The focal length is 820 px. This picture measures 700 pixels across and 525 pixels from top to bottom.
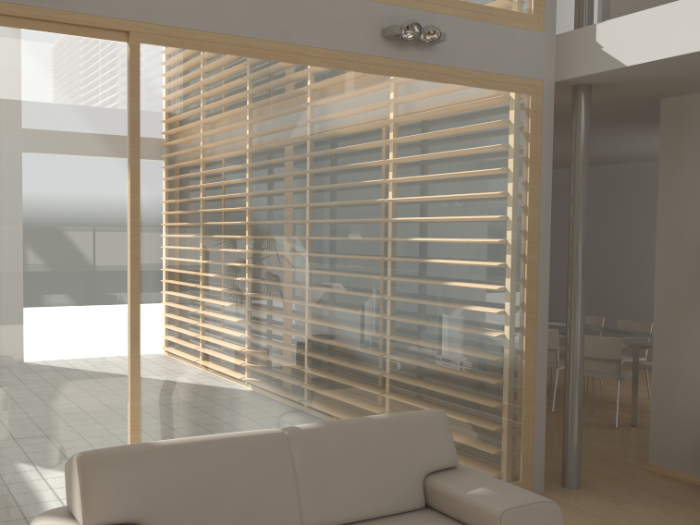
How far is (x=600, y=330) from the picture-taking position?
8.46m

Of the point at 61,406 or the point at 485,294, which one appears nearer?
the point at 61,406

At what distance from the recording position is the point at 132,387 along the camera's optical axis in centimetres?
398

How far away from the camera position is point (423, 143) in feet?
15.9

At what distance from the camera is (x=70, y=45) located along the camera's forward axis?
381 centimetres

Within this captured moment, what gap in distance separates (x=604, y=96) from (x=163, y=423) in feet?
12.6

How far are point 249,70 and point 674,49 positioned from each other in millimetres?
2345

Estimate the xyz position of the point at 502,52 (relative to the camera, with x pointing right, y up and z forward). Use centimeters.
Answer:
(94, 130, 512)

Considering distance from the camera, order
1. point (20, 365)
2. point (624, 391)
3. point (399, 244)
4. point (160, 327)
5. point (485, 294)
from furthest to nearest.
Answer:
point (624, 391)
point (485, 294)
point (399, 244)
point (160, 327)
point (20, 365)

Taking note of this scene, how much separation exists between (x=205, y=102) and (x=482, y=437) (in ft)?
8.75

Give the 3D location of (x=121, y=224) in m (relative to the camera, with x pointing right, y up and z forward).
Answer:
(-1.11, 0.19, 3.96)

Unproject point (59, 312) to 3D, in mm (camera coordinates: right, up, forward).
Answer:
(-1361, -236, 3820)

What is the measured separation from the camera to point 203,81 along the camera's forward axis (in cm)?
413

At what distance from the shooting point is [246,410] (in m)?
4.31

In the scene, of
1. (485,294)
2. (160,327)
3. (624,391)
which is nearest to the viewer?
(160,327)

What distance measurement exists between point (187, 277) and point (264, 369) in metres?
0.65

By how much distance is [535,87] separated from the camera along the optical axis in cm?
528

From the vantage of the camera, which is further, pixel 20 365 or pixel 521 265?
pixel 521 265

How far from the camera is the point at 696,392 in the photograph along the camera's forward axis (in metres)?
5.71

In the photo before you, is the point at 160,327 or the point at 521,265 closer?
the point at 160,327

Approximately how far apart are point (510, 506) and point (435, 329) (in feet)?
5.43

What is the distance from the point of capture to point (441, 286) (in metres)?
4.94

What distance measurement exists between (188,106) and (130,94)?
29cm
